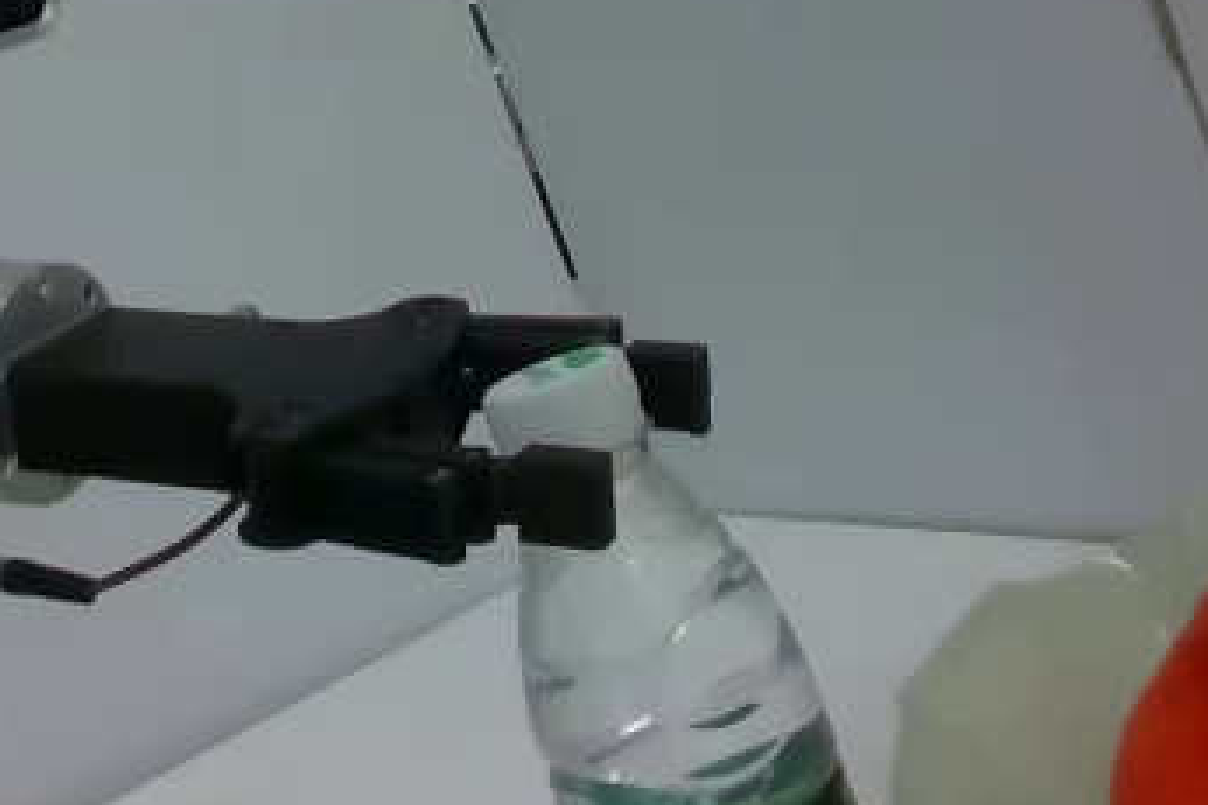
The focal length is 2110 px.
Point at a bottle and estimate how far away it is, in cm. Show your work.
Pixel: (681, 719)
Edges: (533, 722), (791, 634)
Size in the image = √((791 - 533)² + (722 - 634)²) = 273 px
Actual size ≈ 5.7 cm
Distance = focal length · actual size / size in the image = 2110 · 5.7 / 273 = 44.1 cm
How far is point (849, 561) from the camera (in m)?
0.84
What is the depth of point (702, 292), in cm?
93.2
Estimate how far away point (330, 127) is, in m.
0.97
